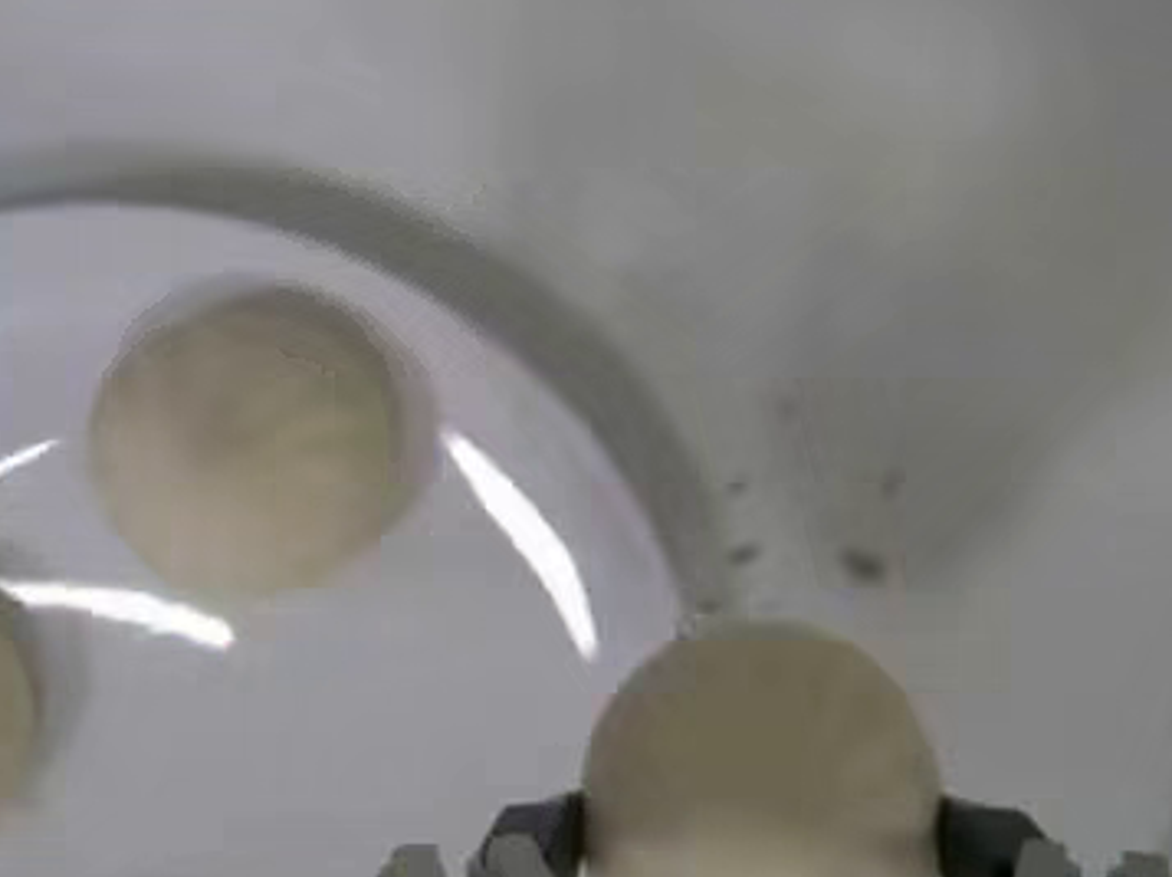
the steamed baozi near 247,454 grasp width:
94 mm
